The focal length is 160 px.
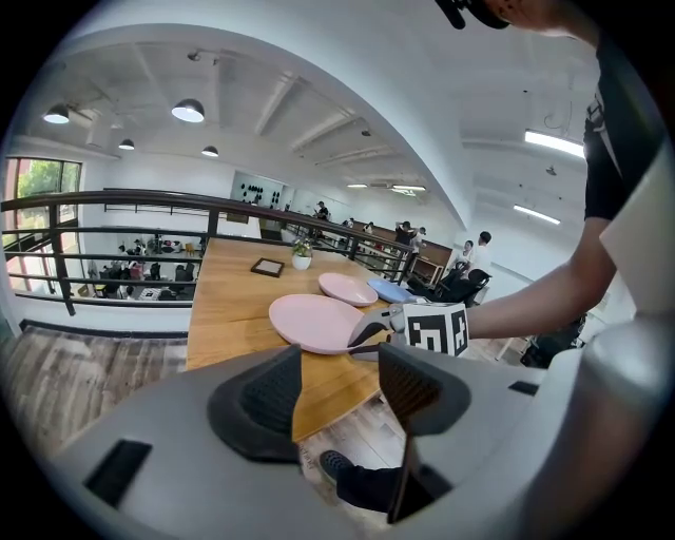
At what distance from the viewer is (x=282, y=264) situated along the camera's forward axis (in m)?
0.72

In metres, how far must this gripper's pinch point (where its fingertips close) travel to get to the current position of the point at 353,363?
0.25

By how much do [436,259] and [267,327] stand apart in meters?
5.88

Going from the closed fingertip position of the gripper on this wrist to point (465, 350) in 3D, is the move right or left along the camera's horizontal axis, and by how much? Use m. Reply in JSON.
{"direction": "right", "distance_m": 0.153}

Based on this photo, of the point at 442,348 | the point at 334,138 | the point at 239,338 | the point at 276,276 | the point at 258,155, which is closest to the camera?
the point at 442,348

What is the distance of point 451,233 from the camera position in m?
4.56

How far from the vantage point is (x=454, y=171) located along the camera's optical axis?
2.42 meters

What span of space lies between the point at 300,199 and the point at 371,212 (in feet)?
9.62

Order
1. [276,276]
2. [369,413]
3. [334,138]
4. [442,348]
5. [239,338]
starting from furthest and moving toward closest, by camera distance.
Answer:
1. [334,138]
2. [369,413]
3. [276,276]
4. [239,338]
5. [442,348]

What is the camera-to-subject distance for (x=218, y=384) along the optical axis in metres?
0.04

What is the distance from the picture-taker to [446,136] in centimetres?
192.7

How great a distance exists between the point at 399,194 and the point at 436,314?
6585 millimetres

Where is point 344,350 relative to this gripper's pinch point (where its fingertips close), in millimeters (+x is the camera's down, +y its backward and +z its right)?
(97, -164, 4)

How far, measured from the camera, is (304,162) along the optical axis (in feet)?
18.41

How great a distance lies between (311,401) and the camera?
20.9 cm

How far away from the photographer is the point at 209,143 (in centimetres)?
347.0

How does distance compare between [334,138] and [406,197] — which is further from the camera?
[406,197]

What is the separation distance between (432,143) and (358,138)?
261.4 cm

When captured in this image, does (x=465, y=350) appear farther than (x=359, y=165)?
No

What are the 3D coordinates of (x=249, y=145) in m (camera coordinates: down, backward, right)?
(-4.296, -4.264, -3.050)

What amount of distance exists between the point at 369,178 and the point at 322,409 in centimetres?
667.4

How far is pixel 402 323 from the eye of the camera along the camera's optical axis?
198mm

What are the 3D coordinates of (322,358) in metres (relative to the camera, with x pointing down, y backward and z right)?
(0.185, -0.304, -0.032)

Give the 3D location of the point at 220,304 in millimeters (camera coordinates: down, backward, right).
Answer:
(90, -346, -295)

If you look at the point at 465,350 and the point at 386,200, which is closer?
the point at 465,350

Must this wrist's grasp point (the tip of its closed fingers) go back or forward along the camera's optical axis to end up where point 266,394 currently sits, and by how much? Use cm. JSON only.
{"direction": "back", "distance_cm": 5.3}

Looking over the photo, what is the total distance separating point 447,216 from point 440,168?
329.1 centimetres
